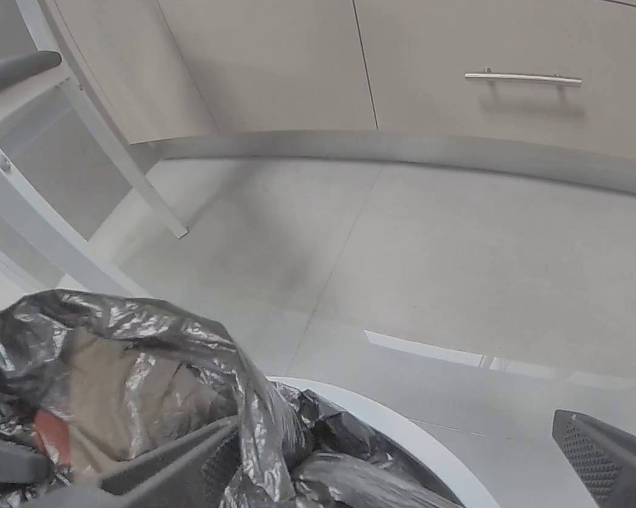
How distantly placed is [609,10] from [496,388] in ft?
1.575

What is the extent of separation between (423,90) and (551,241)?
1.013 feet

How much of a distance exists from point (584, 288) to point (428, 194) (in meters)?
0.311

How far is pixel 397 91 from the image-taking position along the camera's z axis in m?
0.443

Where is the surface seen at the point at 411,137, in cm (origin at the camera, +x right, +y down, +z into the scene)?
(17.2, -22.4, 56.1)

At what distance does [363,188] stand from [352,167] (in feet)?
0.260

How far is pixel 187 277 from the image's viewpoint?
0.614 meters

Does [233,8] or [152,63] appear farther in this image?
[152,63]

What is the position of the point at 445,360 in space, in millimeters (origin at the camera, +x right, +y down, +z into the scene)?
(155, 135, 358)

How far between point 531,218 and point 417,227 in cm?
19.6

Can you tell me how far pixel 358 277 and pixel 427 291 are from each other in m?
0.109

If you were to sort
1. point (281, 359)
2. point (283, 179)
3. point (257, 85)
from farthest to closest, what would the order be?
point (283, 179), point (257, 85), point (281, 359)

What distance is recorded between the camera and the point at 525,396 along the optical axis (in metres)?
0.292

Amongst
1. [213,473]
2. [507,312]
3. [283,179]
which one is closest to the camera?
[213,473]

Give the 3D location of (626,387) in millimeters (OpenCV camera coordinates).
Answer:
(362, 166, 241)

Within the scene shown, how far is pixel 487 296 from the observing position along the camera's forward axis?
1.267ft

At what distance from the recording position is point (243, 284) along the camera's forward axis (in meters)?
0.552

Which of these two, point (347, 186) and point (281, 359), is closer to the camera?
point (281, 359)

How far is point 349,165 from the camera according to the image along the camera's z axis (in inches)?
26.30

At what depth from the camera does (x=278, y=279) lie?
20.91 inches

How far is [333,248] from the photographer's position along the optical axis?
21.03 inches

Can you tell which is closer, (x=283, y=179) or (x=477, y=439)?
(x=477, y=439)

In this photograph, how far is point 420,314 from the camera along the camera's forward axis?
0.407 metres
